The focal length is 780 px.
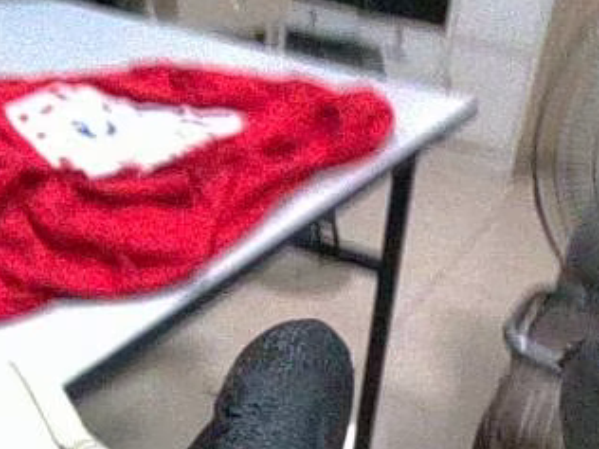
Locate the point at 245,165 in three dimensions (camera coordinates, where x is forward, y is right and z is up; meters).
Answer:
(0.648, -0.043, 0.046)

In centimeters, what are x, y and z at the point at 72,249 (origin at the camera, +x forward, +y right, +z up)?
(47.9, -13.5, -1.6)

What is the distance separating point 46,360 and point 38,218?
5.18 inches

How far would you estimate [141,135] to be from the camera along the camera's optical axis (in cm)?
68.7

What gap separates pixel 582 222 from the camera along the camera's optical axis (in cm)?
98.3

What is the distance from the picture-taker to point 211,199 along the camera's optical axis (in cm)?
56.2

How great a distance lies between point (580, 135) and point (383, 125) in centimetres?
30.6

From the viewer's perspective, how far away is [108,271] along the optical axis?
1.516 feet

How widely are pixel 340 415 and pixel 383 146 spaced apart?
2.278ft

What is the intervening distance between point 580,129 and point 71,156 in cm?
60.9

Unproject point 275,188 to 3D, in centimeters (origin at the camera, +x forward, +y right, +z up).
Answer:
(61.7, -1.8, 2.7)

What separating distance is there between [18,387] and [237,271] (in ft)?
0.653

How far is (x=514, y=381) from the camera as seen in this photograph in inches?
37.70

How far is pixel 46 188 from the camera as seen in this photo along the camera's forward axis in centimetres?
53.4

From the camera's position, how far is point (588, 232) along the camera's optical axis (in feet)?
3.243

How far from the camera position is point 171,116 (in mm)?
738

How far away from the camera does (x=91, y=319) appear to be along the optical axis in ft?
1.388

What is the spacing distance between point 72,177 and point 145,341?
0.583 ft
